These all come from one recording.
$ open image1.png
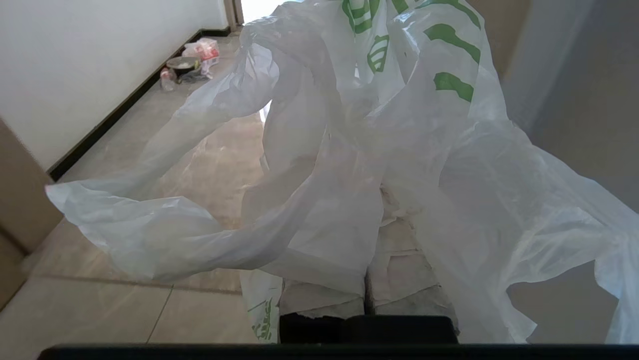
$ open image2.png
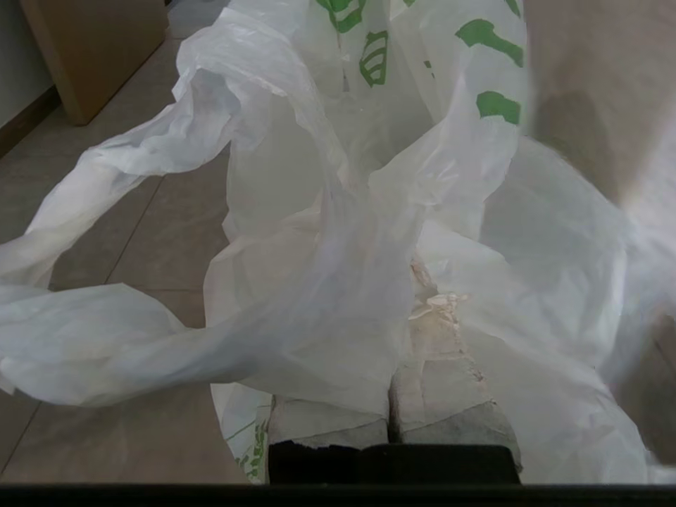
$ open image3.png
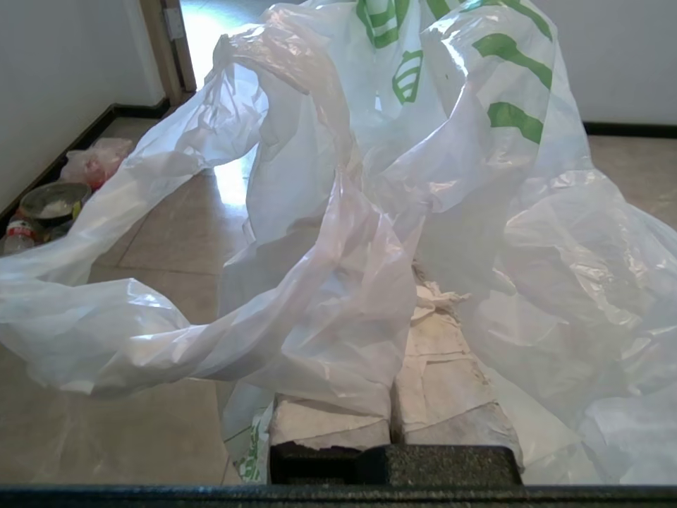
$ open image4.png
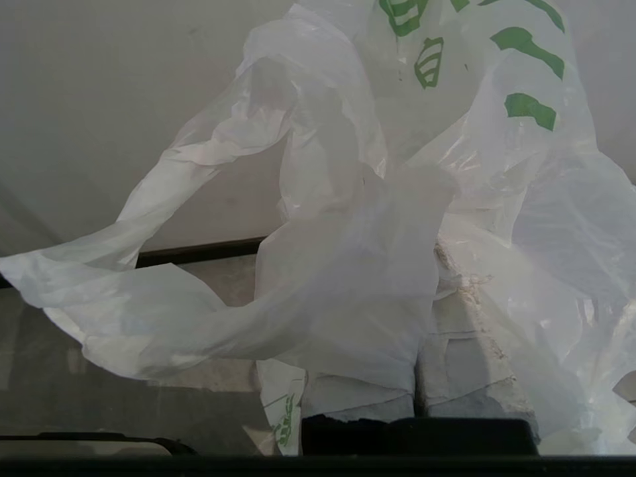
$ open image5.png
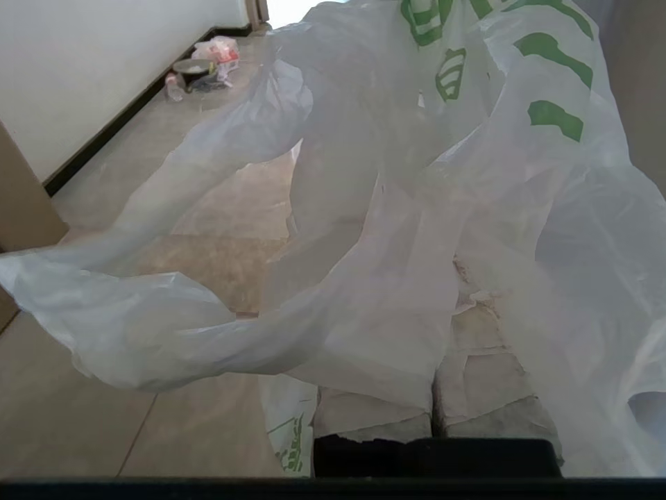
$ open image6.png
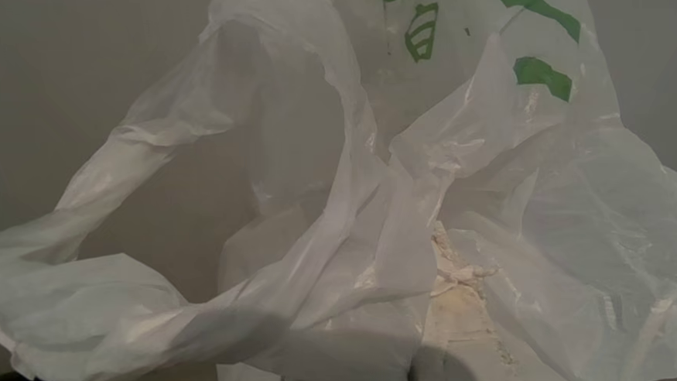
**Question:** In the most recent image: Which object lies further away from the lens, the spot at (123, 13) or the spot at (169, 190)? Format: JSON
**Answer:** {"estimate": "spot at (169, 190)"}

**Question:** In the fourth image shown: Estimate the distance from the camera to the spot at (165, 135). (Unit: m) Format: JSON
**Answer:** {"estimate_m": 0.56}

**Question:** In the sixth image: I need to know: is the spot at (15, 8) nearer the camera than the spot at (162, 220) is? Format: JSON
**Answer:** {"estimate": true}

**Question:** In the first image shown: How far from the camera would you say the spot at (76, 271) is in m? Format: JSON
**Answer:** {"estimate_m": 0.88}

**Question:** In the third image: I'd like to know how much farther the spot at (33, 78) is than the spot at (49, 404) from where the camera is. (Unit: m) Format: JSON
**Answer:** {"estimate_m": 0.44}

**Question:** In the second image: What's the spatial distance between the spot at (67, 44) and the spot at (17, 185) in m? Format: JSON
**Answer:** {"estimate_m": 0.54}

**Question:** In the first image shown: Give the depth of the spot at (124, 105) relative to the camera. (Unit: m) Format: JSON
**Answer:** {"estimate_m": 1.49}

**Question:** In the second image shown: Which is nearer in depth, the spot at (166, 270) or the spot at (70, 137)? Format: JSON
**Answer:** {"estimate": "spot at (166, 270)"}

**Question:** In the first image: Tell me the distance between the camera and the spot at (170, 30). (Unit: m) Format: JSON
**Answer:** {"estimate_m": 1.85}

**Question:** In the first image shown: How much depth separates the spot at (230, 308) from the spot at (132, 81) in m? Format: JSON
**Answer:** {"estimate_m": 0.75}

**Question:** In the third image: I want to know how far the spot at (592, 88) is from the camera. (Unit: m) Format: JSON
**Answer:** {"estimate_m": 1.47}

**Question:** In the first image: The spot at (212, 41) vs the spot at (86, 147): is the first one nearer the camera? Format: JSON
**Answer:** {"estimate": false}

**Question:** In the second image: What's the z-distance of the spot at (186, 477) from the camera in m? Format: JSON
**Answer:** {"estimate_m": 0.73}

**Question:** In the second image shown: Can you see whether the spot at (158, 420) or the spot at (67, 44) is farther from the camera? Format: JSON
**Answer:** {"estimate": "spot at (67, 44)"}

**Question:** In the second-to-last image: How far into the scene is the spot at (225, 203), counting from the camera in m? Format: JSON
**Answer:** {"estimate_m": 1.32}

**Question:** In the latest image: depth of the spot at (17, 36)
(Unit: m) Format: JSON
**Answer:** {"estimate_m": 0.53}

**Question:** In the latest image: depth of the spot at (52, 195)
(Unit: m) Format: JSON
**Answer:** {"estimate_m": 0.64}

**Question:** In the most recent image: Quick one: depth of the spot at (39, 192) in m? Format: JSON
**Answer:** {"estimate_m": 0.63}

